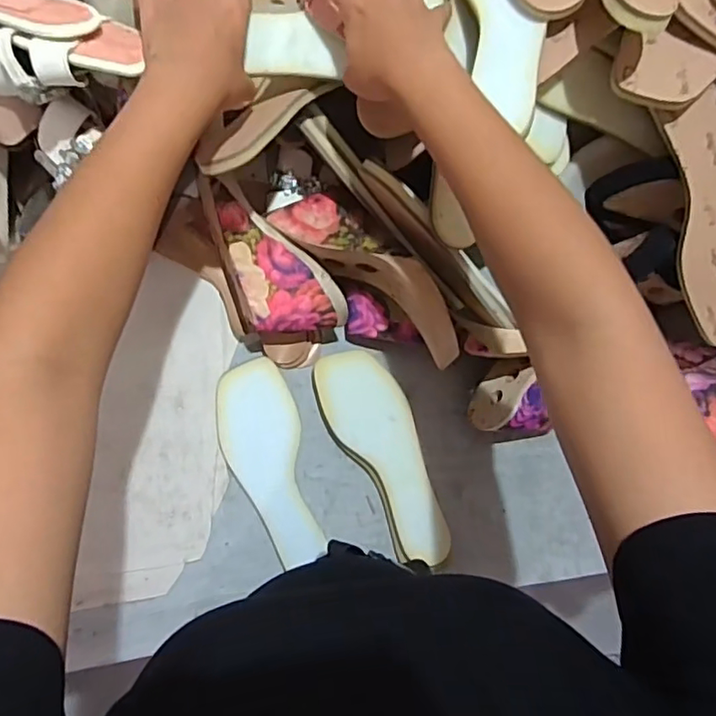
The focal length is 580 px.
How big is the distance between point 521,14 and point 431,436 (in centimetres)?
38.6

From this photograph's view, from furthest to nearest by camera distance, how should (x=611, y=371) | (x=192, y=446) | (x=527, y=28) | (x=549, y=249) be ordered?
(x=192, y=446), (x=527, y=28), (x=549, y=249), (x=611, y=371)

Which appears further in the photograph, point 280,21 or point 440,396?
point 440,396

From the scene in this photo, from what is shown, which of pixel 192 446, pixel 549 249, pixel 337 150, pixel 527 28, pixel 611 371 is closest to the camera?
pixel 611 371

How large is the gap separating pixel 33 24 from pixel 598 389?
434 mm

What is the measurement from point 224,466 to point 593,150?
0.47m

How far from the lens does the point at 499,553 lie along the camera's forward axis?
1.963 feet

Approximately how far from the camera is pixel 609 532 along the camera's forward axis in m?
0.28

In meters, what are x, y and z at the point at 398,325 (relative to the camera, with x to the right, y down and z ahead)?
(0.041, -0.031, 0.586)

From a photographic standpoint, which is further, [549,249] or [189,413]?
[189,413]

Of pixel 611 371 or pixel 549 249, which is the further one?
pixel 549 249

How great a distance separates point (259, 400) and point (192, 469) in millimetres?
97

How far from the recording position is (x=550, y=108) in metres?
0.49

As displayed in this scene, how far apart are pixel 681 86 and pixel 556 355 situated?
0.28 meters

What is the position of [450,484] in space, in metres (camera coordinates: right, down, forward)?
(0.099, 0.137, 0.613)

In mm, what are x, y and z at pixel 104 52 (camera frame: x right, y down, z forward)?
(-176, -210, 411)

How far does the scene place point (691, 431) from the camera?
276 millimetres

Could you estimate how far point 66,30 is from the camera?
16.04 inches

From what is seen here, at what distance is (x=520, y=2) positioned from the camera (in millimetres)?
451

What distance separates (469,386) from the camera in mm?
629

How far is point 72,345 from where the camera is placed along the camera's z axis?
0.979 feet

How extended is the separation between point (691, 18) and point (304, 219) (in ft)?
1.11

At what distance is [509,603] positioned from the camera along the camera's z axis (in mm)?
323
